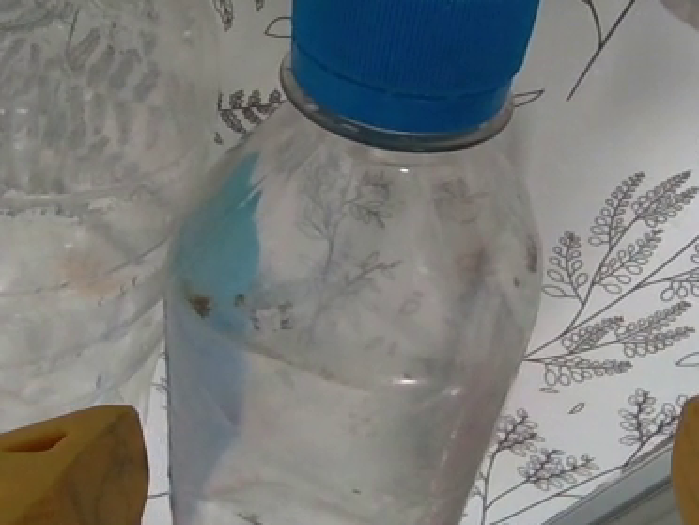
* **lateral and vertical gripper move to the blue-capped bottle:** 0.7 centimetres to the left, 1.5 centimetres up.
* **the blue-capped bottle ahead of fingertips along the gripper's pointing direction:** 1.2 centimetres.
